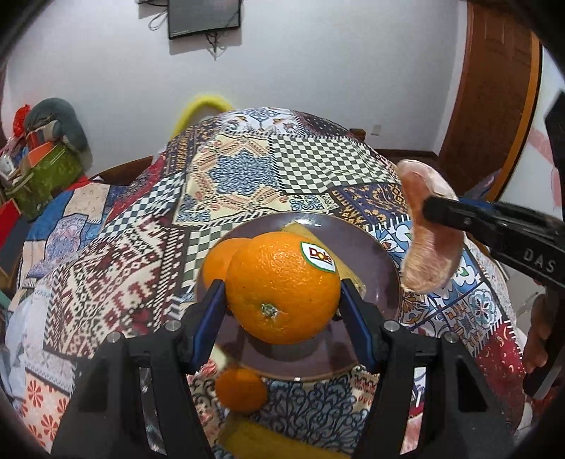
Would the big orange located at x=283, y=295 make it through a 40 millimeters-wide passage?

no

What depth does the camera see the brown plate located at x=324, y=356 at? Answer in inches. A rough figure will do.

6 inches or so.

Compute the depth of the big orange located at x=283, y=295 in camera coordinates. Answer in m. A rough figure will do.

The depth is 0.09 meters.

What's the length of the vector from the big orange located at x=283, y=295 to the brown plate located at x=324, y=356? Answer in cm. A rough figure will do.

Looks like 10 centimeters.

